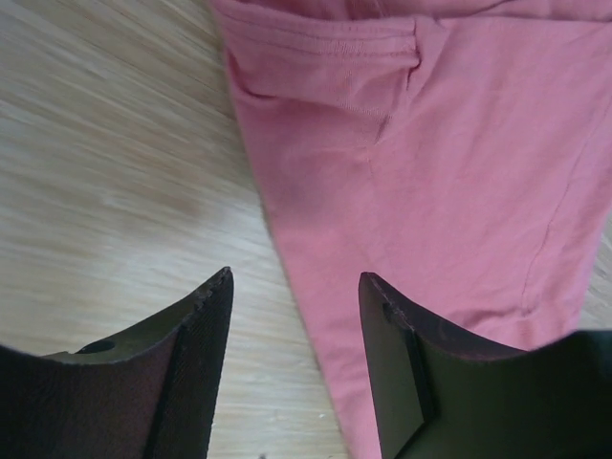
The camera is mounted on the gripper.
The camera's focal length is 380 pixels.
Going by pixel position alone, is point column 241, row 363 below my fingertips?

Yes.

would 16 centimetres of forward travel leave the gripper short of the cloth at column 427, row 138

No.

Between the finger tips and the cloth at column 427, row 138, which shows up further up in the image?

The cloth at column 427, row 138.

